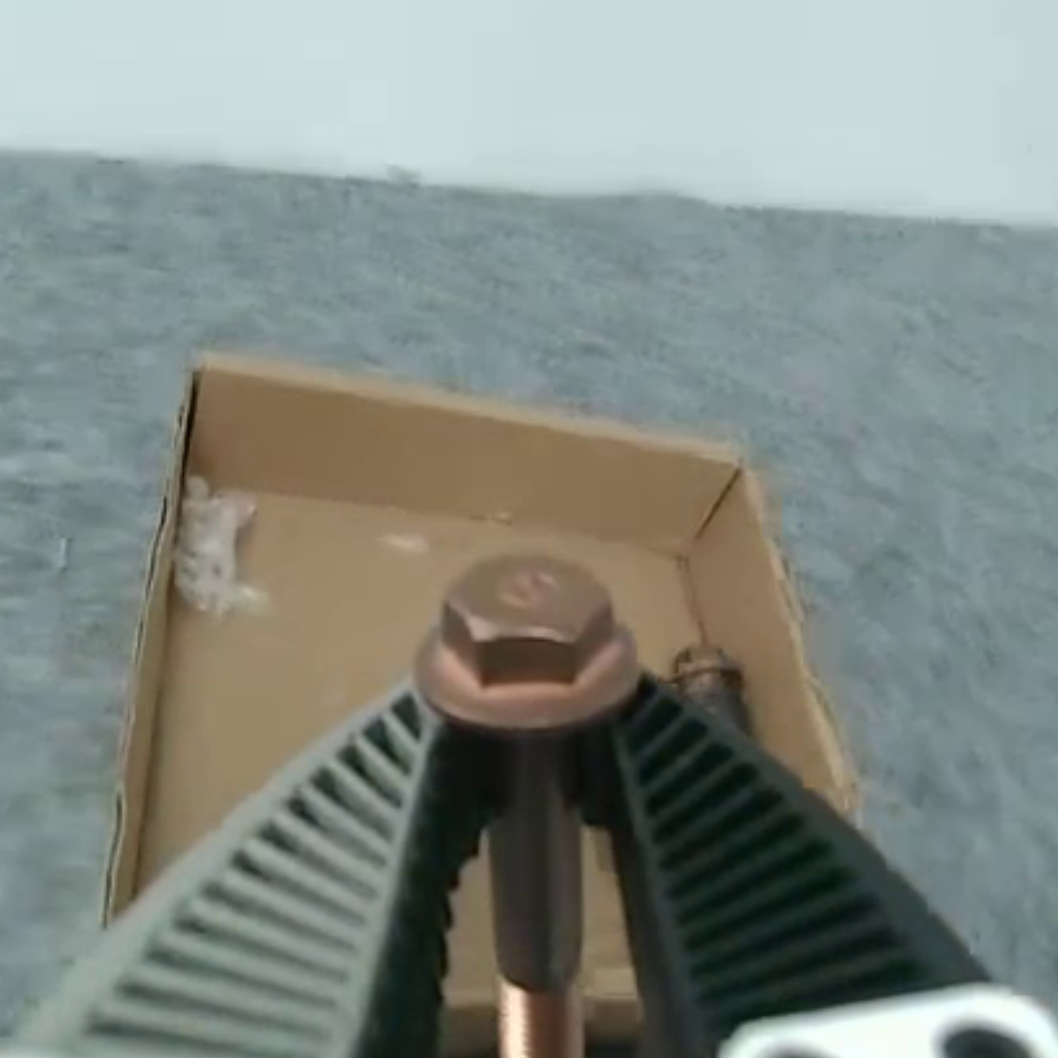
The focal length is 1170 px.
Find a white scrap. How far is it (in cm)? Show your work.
Position in the image: (211, 513)
Opposite edges: (206, 483), (224, 614)
Span in the image = √((224 − 206)² + (614 − 483)²) = 132 px
Physical span ≈ 3.4 cm
Distance from the camera = focal length × physical span ÷ span in the image = 1170 × 3.4 ÷ 132 = 30.1 cm
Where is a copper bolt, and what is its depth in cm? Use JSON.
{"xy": [529, 661], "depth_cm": 10.3}
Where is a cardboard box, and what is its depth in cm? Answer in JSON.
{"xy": [386, 487], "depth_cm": 32.9}
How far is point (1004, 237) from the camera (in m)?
0.604
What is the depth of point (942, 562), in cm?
40.4
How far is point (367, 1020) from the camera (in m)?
0.081
